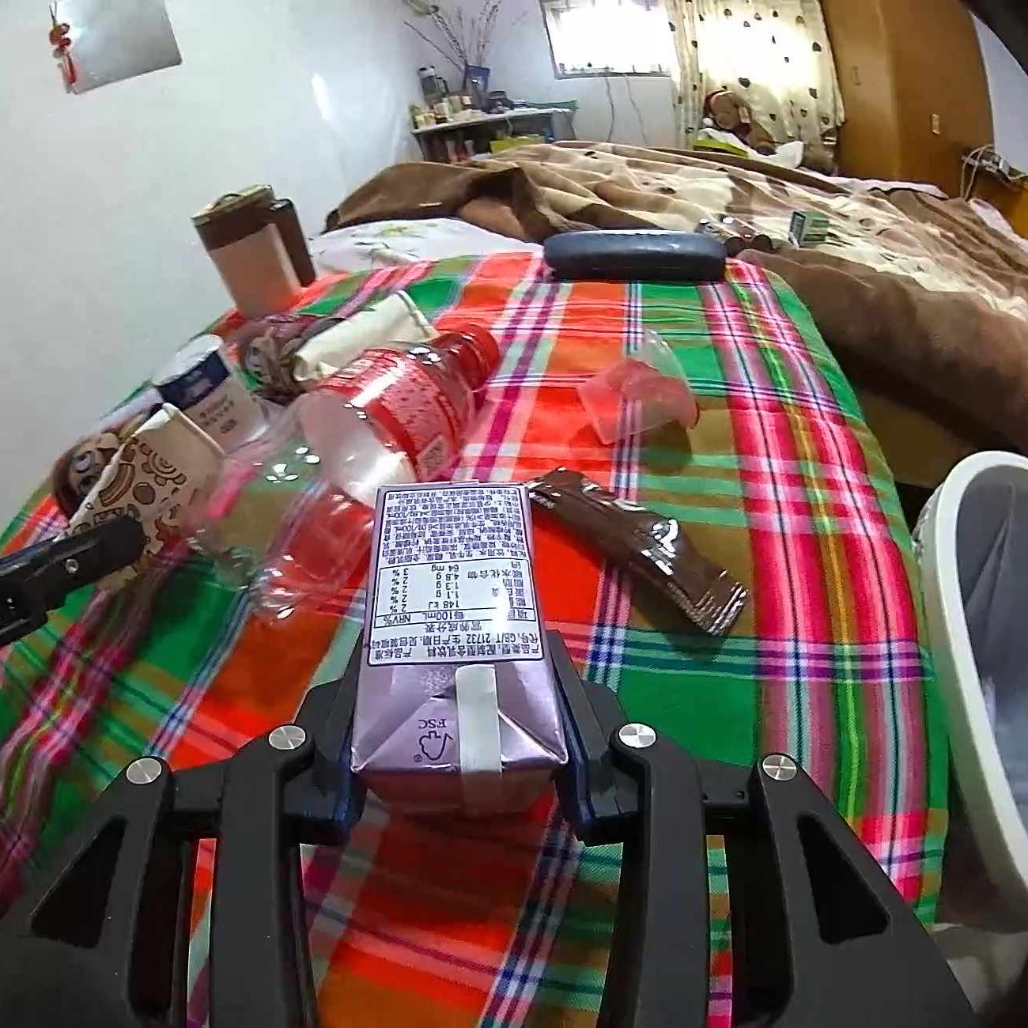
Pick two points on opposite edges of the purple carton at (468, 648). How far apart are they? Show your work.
True span ≈ 3.4 cm
Edges: (363, 648), (546, 648)
Span in pixels = 546 - 363 = 183 px
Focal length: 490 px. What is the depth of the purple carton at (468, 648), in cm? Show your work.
Depth = focal length · true span / span in pixels = 490 · 3.4 / 183 = 9.1 cm
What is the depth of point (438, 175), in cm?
77.5
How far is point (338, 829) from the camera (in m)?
0.064
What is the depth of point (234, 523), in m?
0.150
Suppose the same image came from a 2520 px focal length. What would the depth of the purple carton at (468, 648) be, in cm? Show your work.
Depth = focal length · true span / span in pixels = 2520 · 3.4 / 183 = 46.8 cm
